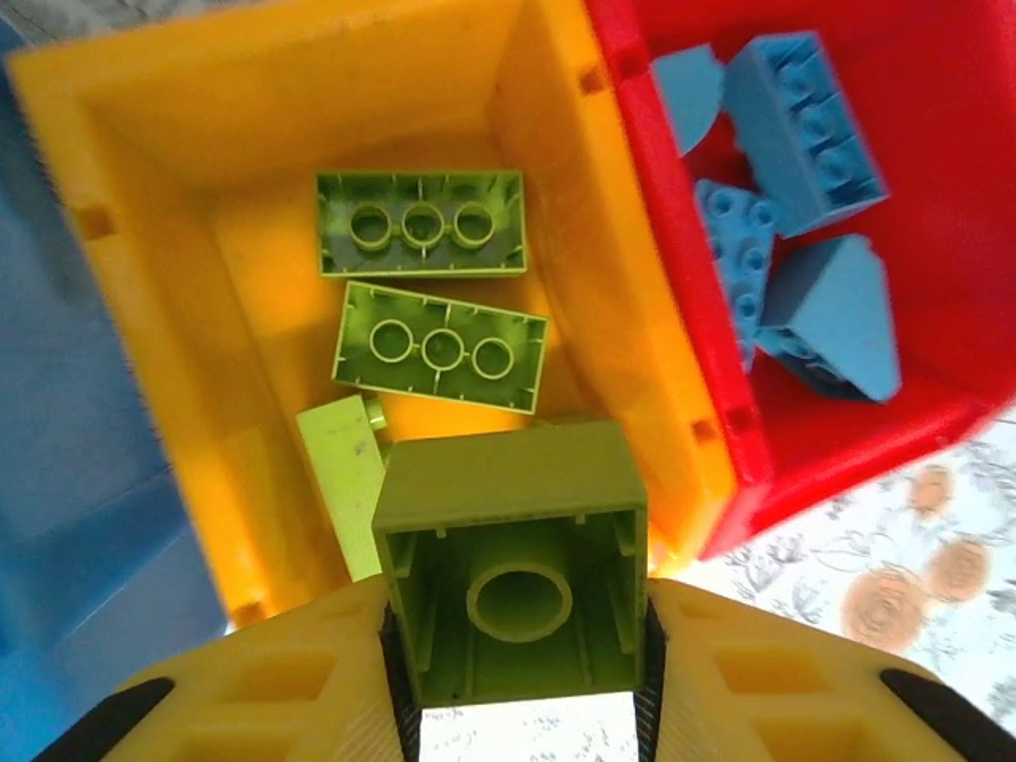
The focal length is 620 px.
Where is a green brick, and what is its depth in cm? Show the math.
Pixel: (510, 535)
Edges: (502, 433), (527, 697)
Size in the image = sqrt((527 - 502)**2 + (697 - 433)**2) = 265 px
Real size ~ 3.6 cm
Depth = focal length * real size / size in the image = 620 * 3.6 / 265 = 8.4 cm
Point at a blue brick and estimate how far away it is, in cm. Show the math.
Pixel: (785, 102)
Edges: (745, 153), (849, 106)
Size in the image = sqrt((849 - 745)**2 + (153 - 106)**2) = 114 px
Real size ~ 3.7 cm
Depth = focal length * real size / size in the image = 620 * 3.7 / 114 = 20.1 cm
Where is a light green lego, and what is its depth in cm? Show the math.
Pixel: (407, 342)
Edges: (341, 331), (541, 364)
Size in the image = sqrt((541 - 341)**2 + (364 - 331)**2) = 203 px
Real size ~ 6.3 cm
Depth = focal length * real size / size in the image = 620 * 6.3 / 203 = 19.2 cm
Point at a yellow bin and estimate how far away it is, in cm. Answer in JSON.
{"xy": [184, 134], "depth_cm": 15.1}
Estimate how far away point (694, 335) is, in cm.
15.1
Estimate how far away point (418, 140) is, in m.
0.20
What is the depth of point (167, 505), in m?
0.16
